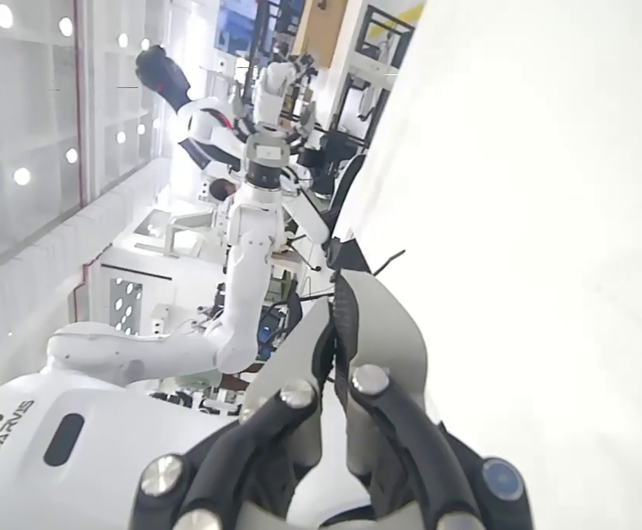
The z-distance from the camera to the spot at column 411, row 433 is 6.9 cm.
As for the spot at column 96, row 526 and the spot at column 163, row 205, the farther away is the spot at column 163, row 205.
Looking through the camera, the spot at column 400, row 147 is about 59.4 cm away.
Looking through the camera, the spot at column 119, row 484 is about 36.6 cm away.
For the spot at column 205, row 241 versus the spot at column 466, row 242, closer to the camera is the spot at column 466, row 242.
